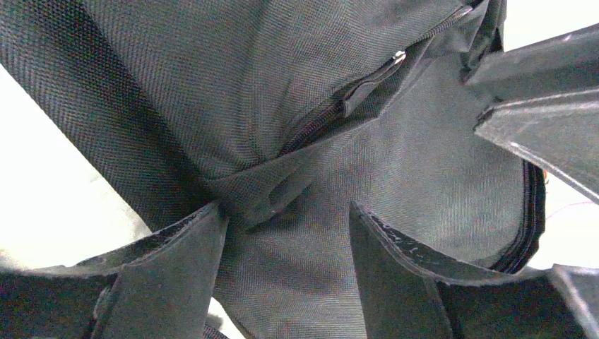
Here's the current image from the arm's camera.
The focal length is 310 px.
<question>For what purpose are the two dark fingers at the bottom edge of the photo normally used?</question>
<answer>They are normally used to grasp and hold objects.</answer>
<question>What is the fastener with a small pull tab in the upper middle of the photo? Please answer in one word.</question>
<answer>Zipper</answer>
<question>the depth at pixel (51, 198)? No need to be exact.</question>
<answer>Approx. 12 cm</answer>
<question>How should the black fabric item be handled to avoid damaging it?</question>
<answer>It should be gripped gently by a loose fold and moved slowly so that the fabric does not snag or tear.</answer>
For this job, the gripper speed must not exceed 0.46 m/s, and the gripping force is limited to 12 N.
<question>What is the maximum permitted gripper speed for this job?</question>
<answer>The maximum permitted gripper speed is 0.46 m/s.</answer>
